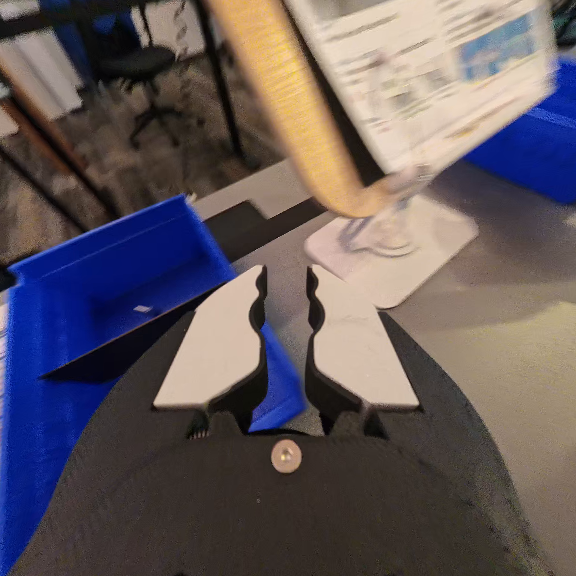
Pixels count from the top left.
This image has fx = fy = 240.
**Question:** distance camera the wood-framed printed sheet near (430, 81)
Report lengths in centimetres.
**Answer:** 19.9 centimetres

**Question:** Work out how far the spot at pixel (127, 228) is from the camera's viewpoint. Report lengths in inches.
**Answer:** 12.2 inches

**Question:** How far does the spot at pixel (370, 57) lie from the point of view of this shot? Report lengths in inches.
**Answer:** 6.9 inches

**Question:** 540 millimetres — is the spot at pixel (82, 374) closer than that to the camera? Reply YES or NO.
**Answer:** YES

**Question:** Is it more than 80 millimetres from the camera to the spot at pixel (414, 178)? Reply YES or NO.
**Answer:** YES

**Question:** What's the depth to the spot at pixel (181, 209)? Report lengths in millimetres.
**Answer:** 329 millimetres

